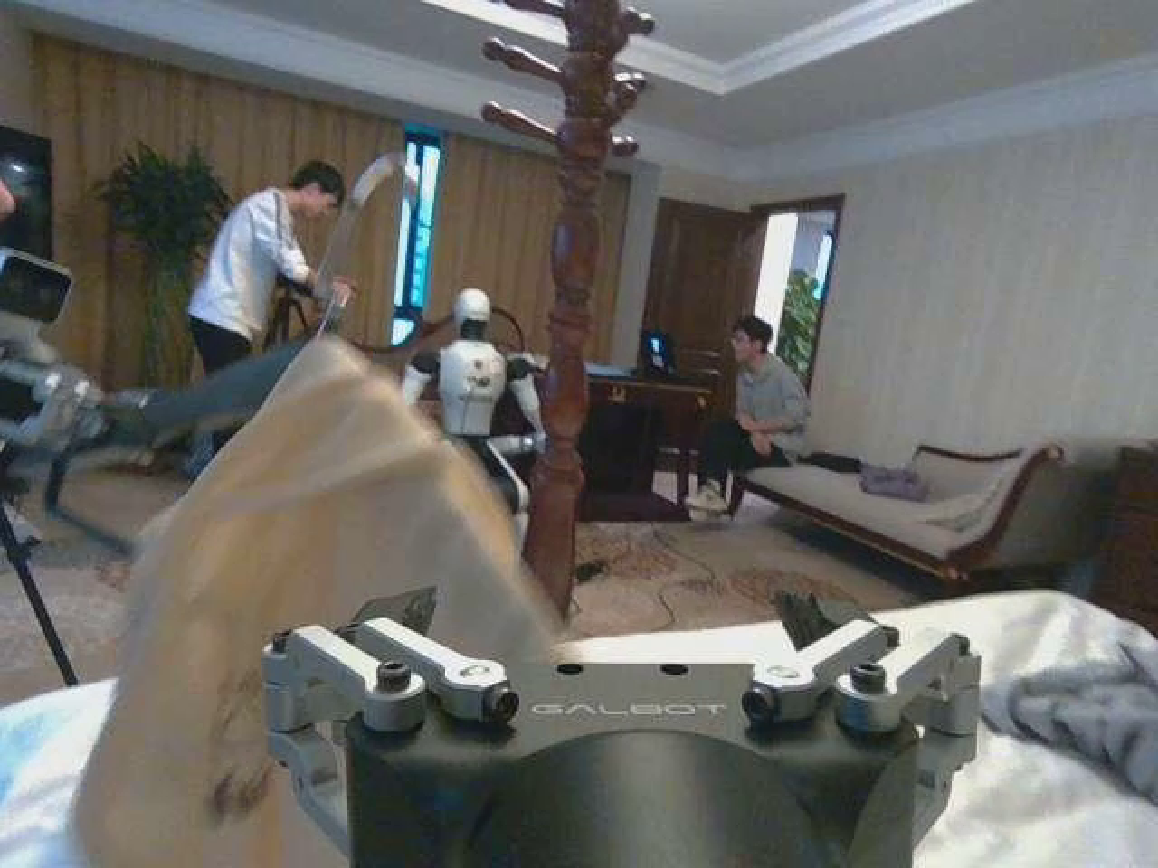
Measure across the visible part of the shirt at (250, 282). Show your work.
Real span ≈ 59.0 cm
Edges: (231, 330), (285, 200)
Apparent span = √((285 − 231)² + (330 − 200)²) = 141 px
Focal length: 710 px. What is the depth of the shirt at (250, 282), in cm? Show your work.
Depth = focal length × real span / apparent span = 710 × 59.0 / 141 = 297.1 cm
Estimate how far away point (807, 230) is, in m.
4.906
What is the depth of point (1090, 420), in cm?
322.3
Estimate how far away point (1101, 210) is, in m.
3.221
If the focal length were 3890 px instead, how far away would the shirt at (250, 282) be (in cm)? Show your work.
Depth = focal length × real span / apparent span = 3890 × 59.0 / 141 = 1627.7 cm
